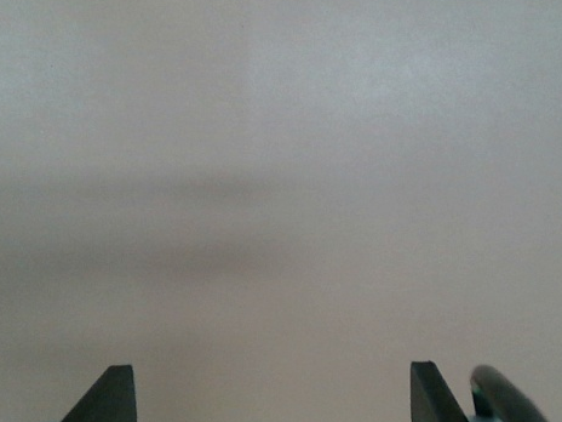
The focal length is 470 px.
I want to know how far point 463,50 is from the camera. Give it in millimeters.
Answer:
About 565 millimeters.
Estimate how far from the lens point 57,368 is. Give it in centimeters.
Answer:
About 68.8 centimeters.
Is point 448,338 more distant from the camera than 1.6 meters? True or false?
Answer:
False.
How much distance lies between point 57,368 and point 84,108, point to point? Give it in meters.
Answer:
About 0.370 meters.
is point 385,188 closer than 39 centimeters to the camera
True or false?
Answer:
False.
